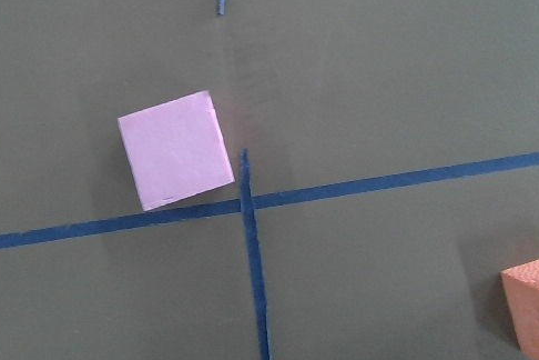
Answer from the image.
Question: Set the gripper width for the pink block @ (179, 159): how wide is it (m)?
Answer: 0.060 m

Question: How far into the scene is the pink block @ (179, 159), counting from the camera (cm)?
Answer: 32.8 cm

